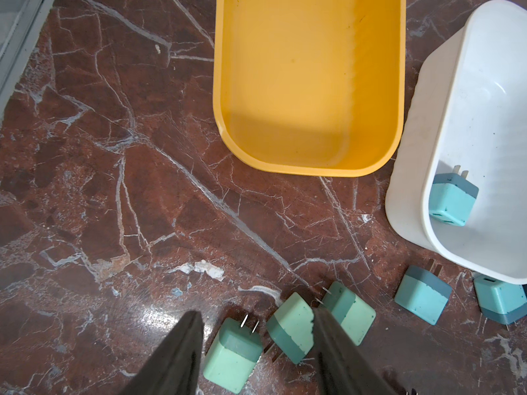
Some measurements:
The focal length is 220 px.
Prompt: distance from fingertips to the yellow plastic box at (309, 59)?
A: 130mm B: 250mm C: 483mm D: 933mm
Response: B

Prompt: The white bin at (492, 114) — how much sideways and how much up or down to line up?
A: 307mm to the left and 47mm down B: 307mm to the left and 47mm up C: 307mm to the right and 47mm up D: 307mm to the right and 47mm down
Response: C

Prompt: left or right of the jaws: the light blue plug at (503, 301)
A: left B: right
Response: B

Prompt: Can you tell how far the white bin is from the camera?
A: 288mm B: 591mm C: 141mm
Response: A

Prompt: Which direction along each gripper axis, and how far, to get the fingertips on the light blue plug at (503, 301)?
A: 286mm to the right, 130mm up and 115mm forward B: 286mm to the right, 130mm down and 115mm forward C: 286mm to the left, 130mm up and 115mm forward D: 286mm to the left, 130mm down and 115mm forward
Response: B

